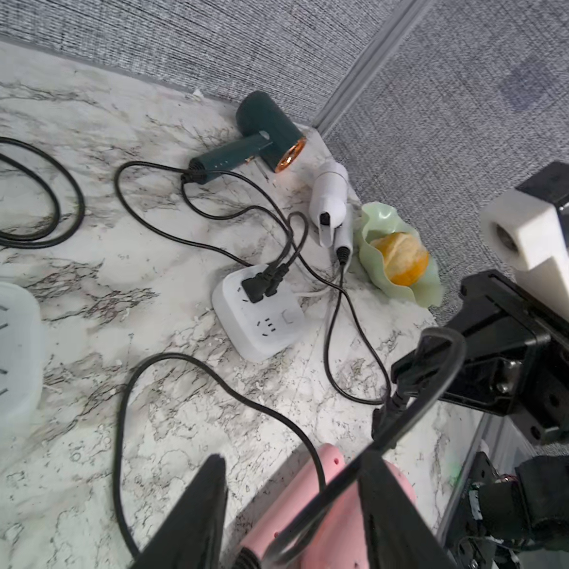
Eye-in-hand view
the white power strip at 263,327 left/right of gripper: left
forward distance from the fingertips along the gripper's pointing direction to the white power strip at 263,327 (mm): 231
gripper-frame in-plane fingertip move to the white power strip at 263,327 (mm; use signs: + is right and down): (-26, 110)
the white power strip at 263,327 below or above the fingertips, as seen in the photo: above
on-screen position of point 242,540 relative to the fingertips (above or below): below
